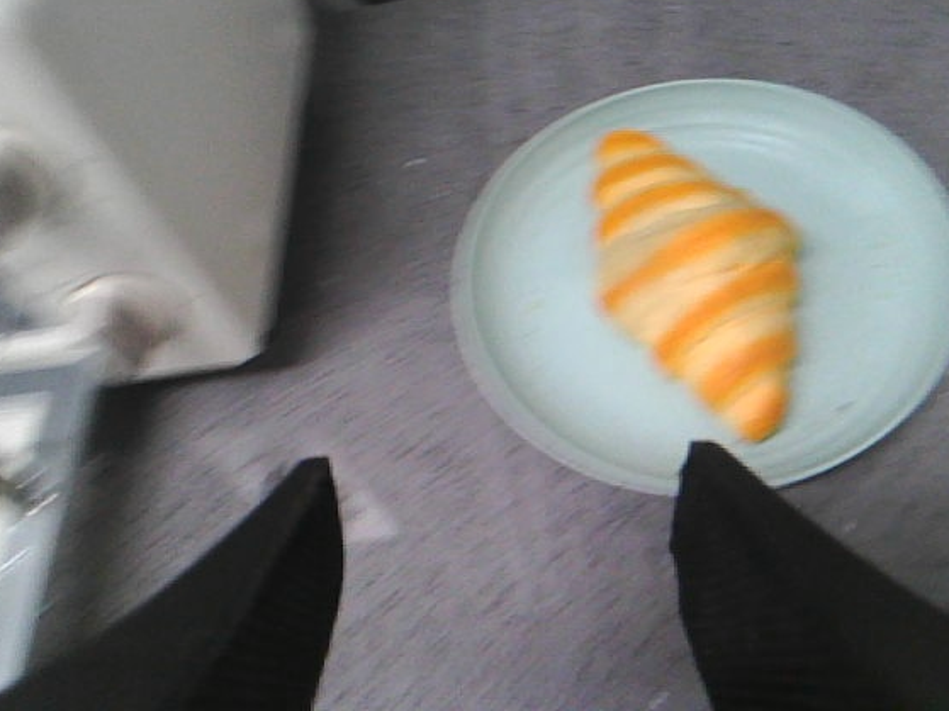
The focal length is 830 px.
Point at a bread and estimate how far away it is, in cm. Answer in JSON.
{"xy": [698, 277], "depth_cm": 32.5}
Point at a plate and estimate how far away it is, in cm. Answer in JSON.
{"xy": [883, 262], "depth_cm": 35.4}
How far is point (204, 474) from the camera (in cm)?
35.9
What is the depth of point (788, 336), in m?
0.323
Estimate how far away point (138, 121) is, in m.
0.274
